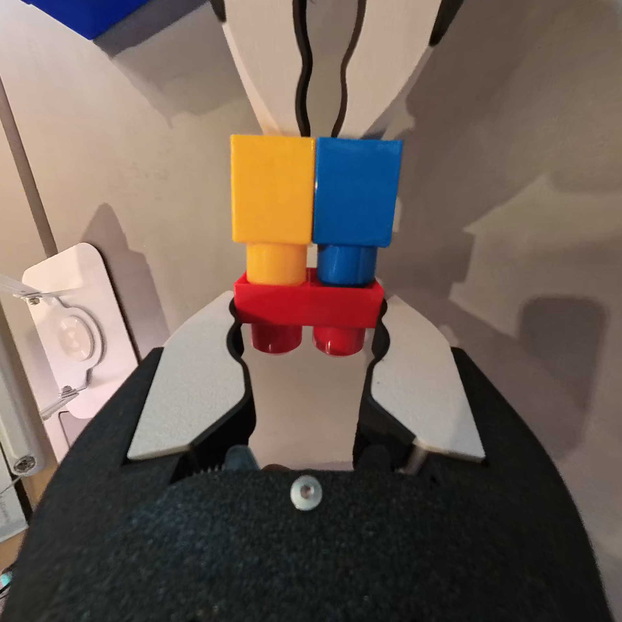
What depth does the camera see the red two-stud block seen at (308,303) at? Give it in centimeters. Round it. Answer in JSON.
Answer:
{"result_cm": 11}
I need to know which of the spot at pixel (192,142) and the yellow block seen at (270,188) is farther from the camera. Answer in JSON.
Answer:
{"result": "spot at pixel (192,142)"}
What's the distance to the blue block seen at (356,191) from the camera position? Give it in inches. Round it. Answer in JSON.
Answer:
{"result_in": 4}
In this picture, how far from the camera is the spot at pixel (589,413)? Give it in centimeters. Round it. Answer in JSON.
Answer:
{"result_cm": 21}
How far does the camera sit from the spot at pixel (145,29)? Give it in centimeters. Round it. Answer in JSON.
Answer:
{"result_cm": 26}
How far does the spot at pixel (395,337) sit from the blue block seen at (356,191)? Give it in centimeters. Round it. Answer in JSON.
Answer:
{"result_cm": 6}
